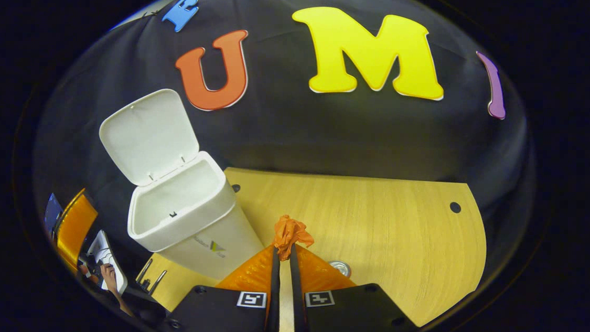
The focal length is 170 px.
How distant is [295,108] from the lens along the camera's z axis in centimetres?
48.2

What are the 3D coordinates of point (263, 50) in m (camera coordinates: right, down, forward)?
(-0.085, -0.390, 0.374)

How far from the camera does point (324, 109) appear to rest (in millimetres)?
457

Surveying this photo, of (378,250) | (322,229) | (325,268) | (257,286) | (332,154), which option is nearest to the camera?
(257,286)

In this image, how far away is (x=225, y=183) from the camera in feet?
0.800

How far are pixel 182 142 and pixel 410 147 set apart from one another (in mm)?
632

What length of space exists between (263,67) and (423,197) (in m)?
0.731

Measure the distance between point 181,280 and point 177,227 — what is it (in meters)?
0.412

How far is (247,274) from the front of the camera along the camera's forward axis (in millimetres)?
81

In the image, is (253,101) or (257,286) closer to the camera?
(257,286)

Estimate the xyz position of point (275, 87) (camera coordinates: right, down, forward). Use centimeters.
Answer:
(-5.4, -26.8, 44.9)

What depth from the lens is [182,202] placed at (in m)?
0.364

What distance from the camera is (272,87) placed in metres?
0.451

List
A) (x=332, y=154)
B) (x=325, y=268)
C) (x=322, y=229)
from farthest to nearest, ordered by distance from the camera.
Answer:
(x=332, y=154) > (x=322, y=229) > (x=325, y=268)

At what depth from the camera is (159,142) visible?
0.271m

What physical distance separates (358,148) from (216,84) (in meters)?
0.554

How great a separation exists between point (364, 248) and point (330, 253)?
0.308 ft

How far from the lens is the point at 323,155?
1.895ft

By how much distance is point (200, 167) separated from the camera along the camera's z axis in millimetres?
352

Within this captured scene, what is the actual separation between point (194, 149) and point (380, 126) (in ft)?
1.641

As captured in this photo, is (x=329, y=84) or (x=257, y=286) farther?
(x=329, y=84)

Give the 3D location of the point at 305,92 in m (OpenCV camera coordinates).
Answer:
(0.033, -0.239, 0.437)

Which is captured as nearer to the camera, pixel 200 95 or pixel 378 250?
pixel 378 250
